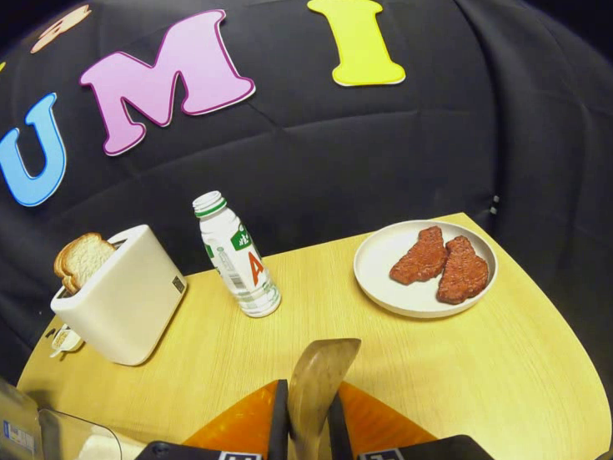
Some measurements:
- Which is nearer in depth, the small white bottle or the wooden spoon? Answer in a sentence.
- Comparing how far the small white bottle and the wooden spoon are from the camera, the nearer is the wooden spoon.
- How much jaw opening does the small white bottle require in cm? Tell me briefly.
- Width-wise, the small white bottle comes in at 6.1 centimeters.
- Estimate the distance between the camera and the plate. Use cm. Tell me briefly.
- Measured from the camera, the plate is 36.1 centimeters away.
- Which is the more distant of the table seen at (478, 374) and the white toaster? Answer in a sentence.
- Comparing the table with the white toaster, the object at greater depth is the white toaster.
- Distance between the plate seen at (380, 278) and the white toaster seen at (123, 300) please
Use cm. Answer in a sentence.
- The actual distance between the plate and the white toaster is close to 37.9 centimeters.
